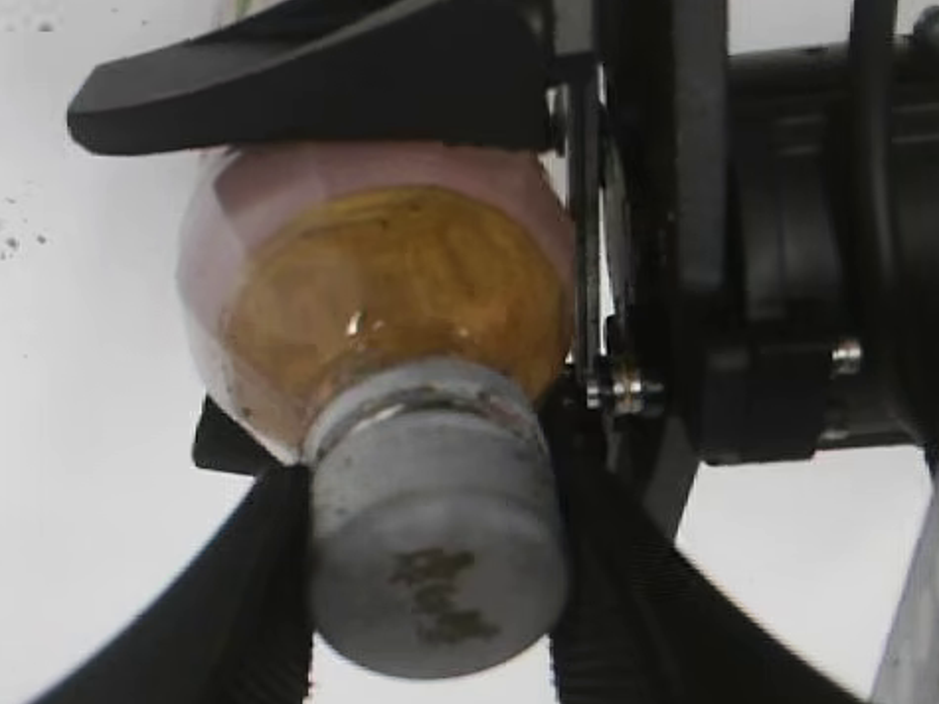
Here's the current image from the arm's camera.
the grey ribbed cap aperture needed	2.7 centimeters
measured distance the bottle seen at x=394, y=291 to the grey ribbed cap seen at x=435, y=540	3.6 centimeters
